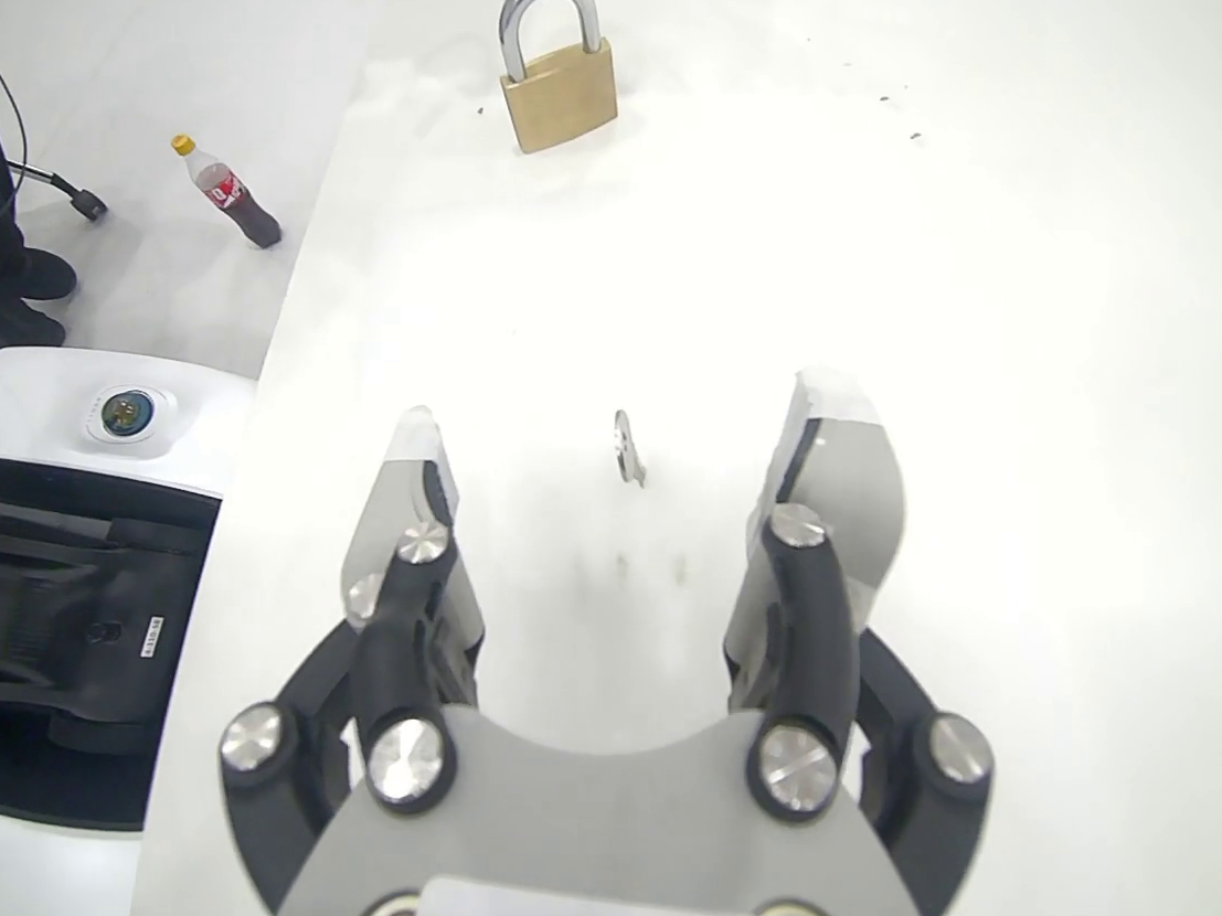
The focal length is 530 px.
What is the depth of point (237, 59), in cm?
138.2
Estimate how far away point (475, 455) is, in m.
0.175
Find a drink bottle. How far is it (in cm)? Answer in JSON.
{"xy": [230, 194], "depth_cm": 100.0}
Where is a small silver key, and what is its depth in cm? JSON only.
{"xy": [626, 451], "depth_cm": 16.9}
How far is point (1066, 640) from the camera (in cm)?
14.3
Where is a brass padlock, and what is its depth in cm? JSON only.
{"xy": [559, 95], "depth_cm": 21.1}
